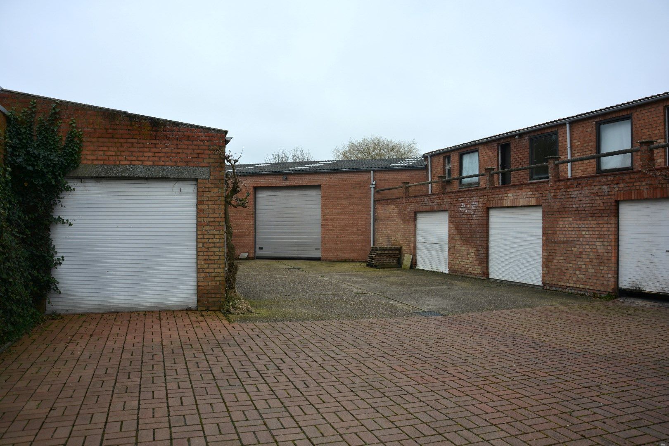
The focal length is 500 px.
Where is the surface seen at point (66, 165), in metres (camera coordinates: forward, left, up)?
(8.93, 4.76, 1.02)

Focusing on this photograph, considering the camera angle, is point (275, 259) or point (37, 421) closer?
point (37, 421)

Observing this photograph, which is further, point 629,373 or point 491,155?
point 491,155

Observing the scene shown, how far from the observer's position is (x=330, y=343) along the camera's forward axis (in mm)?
7242

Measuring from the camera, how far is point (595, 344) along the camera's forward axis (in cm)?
723

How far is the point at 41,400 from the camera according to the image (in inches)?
187

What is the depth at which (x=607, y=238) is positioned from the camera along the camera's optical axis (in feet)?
37.7

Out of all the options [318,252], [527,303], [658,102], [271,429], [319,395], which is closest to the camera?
[271,429]

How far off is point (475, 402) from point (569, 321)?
16.3ft

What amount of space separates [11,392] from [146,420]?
5.62 ft

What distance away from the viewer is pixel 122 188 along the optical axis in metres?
9.38

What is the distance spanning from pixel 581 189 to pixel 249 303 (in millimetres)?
8303

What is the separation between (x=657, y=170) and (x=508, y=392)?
7.65 meters

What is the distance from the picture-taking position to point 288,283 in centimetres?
1406

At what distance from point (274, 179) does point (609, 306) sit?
16.4 metres

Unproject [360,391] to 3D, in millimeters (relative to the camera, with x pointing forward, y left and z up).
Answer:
(5141, -268, -1726)

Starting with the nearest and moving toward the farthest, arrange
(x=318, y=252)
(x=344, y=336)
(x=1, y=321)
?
(x=1, y=321) < (x=344, y=336) < (x=318, y=252)

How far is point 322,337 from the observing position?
7594mm

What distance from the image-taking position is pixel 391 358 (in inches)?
254

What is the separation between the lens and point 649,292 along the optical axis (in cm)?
1081

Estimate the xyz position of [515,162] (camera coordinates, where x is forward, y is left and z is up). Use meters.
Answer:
(17.97, -6.46, 2.15)

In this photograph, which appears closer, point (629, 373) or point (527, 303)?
point (629, 373)

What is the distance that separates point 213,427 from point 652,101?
1393 cm
